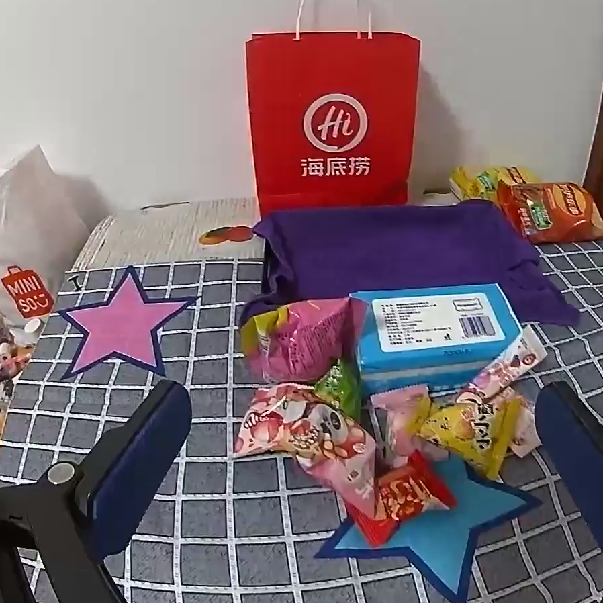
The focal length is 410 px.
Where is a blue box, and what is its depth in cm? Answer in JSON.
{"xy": [432, 338], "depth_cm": 35.2}
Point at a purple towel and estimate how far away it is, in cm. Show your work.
Location: (324, 252)
Endpoints: (265, 261), (538, 262)
Apparent size = √((538 − 265)² + (262 − 261)²) = 273 px
Real size ≈ 34.3 cm
Distance = focal length × real size / apparent size = 410 × 34.3 / 273 = 51.5 cm
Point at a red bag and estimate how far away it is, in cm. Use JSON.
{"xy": [332, 101], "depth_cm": 50.7}
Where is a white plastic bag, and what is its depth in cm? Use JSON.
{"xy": [19, 222], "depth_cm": 44.7}
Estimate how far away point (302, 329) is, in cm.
32.4
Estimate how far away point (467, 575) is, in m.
0.226
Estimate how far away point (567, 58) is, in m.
0.649
